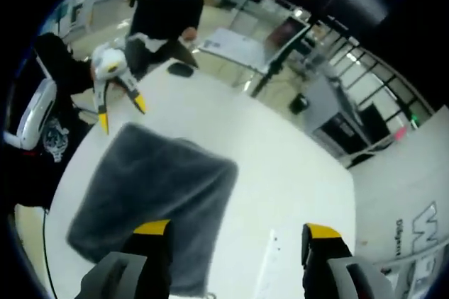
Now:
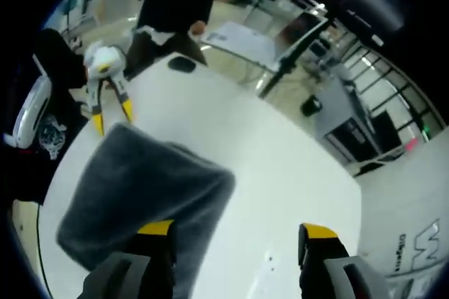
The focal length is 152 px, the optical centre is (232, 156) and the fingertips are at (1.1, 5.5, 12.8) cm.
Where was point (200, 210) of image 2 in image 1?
[209, 197]
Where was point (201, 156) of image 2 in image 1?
[207, 149]
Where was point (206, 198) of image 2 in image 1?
[214, 186]
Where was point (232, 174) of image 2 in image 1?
[234, 164]
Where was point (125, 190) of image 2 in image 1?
[139, 184]
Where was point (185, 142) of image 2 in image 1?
[192, 137]
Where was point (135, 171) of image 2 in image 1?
[147, 166]
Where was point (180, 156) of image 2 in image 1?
[189, 150]
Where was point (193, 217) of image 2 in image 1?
[204, 204]
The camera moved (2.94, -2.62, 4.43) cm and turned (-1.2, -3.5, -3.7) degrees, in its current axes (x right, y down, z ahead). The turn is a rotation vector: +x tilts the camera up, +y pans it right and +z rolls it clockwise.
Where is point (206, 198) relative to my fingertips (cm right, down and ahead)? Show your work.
In image 1: (214, 186)
Lens distortion: small
Without the rotation = (214, 186) rotated by (1.2, 3.5, 3.7) degrees = (222, 182)
Parallax in x = 222 - 206 = 16 px
Pixels from centre = 222 - 232 = -10 px
Depth = (focal length · move right - pixels from centre · move ahead) / parallax = (152 · 2.94 - (-10) · 4.43) / 16 = (446.88 - (-44.3)) / 16 = 491.18 / 16 = 30.7 cm
Right of the camera ≈ -5.4 cm
Down from the camera ≈ 8.8 cm
From the fingertips = (right, down, depth) - fingertips = (-5.4, 8.8, 30.7) - (1.1, 5.5, 12.8) = (-6.5, 3.3, 17.9) cm
Would the fingertips close on that exact spot? no
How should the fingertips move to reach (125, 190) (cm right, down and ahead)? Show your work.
In image 1: (139, 184)
Lens distortion: too large to triangulate
Depth by eye ≈ 23.8 cm
Right of the camera ≈ -20.9 cm
Down from the camera ≈ 6.9 cm
From the fingertips = (right, down, depth) - fingertips = (-20.9, 6.9, 23.8) - (1.1, 5.5, 12.8) = (-22.0, 1.4, 11.0) cm
Would the fingertips close on that exact spot? no
